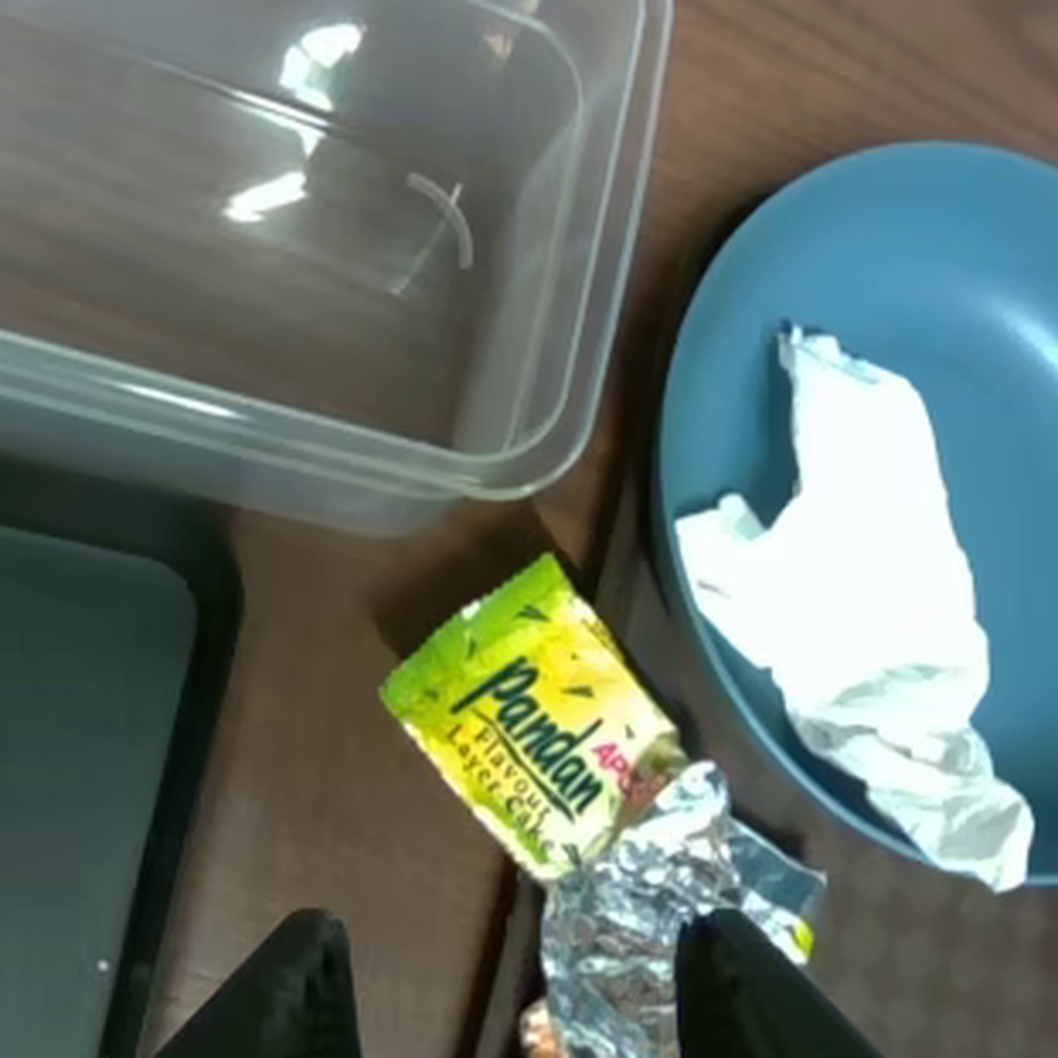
Input: Can I get the width of the snack wrapper at column 518, row 699? Don't use digits.
Output: Five centimetres.
Input: Check which of the large dark blue bowl and the snack wrapper at column 518, row 699 is farther from the camera.
Output: The large dark blue bowl.
Input: Could you work out the distance between the large dark blue bowl at column 947, row 253 and the snack wrapper at column 518, row 699? Don't use digits.
Output: Nineteen centimetres.
